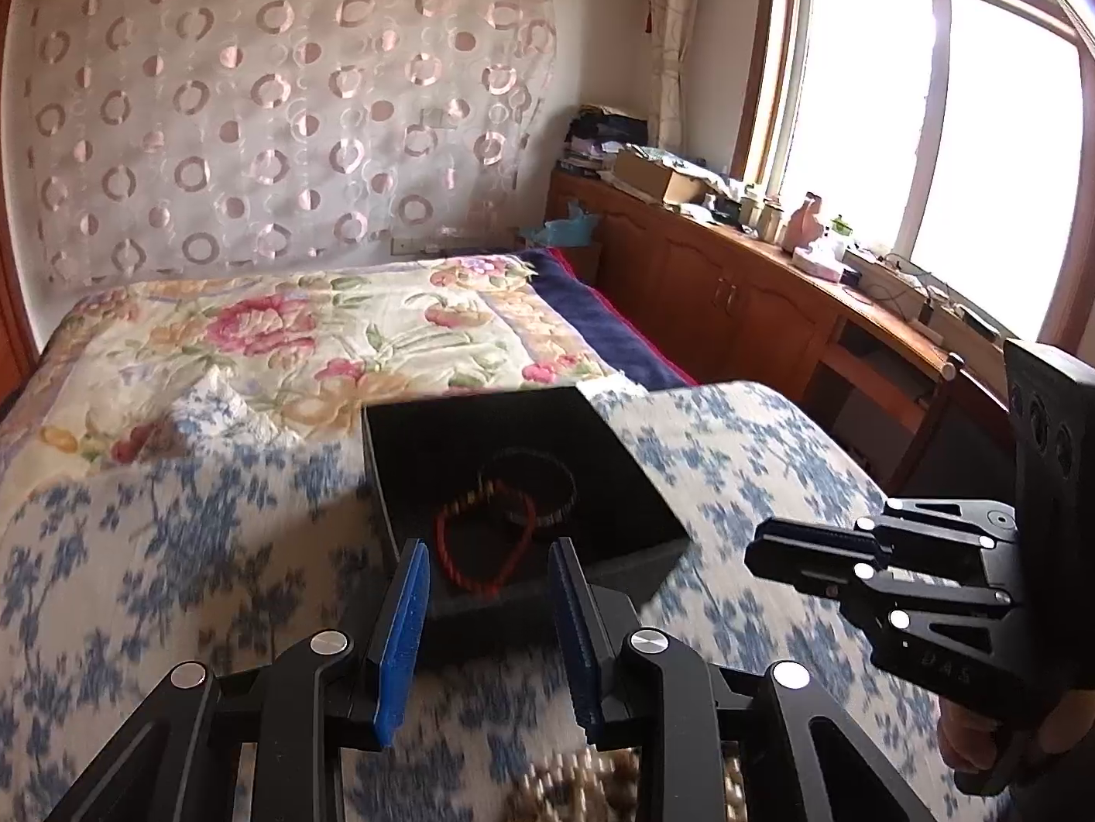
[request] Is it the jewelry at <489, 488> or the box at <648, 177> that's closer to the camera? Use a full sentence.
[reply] Of the jewelry at <489, 488> and the box at <648, 177>, the camera is closer to the jewelry.
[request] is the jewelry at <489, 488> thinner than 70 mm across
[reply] Yes
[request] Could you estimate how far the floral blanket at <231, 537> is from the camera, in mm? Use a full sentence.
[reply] The camera sees the floral blanket at <231, 537> at a depth of 230 mm.
